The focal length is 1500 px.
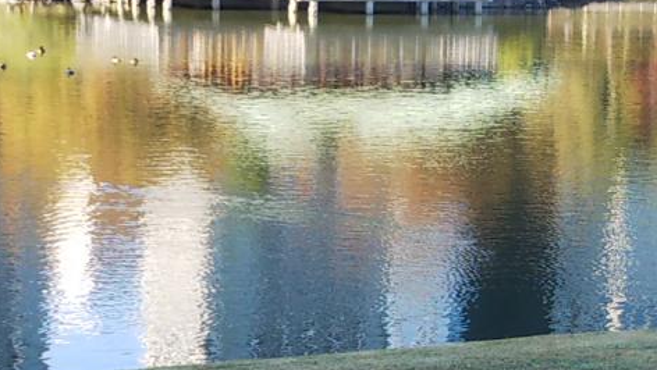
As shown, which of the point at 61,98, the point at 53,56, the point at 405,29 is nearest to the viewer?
the point at 61,98

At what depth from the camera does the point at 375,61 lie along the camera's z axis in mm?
39646

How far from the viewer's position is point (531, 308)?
16.2 meters

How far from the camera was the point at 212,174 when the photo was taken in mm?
23432

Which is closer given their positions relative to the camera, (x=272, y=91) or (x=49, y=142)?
(x=49, y=142)

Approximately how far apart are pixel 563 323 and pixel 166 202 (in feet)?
24.8

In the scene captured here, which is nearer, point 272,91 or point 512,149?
point 512,149

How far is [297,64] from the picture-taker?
127ft

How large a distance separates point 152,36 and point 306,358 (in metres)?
33.8

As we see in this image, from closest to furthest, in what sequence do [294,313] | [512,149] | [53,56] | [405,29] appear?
1. [294,313]
2. [512,149]
3. [53,56]
4. [405,29]

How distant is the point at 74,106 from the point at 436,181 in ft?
33.6

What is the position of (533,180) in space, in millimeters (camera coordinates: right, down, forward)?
(3180, -76, 23134)

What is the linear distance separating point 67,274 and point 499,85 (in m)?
18.9

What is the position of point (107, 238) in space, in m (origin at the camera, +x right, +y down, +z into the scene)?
(-2.80, 0.68, 19.11)

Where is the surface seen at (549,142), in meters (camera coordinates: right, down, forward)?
(3.93, -0.76, 26.59)

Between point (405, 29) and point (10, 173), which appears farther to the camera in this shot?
point (405, 29)

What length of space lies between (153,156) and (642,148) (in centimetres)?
846

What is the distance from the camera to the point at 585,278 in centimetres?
1726

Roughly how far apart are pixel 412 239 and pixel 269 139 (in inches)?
324

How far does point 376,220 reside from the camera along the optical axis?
20234mm

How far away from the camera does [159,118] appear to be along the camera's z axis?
29.1 m

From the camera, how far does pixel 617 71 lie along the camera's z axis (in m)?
37.2

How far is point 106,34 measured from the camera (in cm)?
4585
